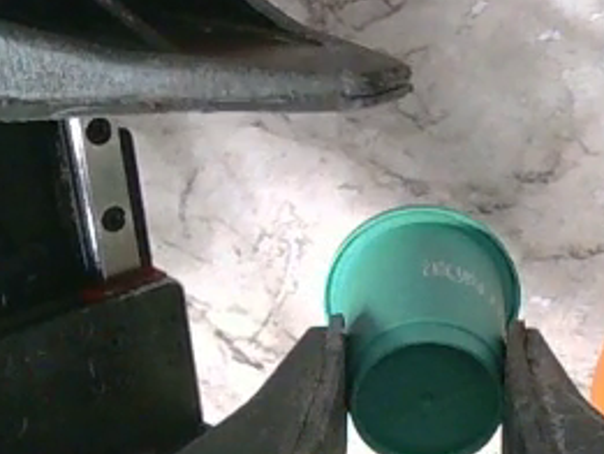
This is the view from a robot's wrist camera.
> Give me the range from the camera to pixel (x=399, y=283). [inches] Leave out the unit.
5.6
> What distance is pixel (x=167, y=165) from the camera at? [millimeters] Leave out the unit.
437
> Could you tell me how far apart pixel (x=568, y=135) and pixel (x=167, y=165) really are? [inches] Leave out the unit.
7.6
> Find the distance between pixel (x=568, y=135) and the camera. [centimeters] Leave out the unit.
32.5
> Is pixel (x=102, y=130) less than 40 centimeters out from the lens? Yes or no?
yes
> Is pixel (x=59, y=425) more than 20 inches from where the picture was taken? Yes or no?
no
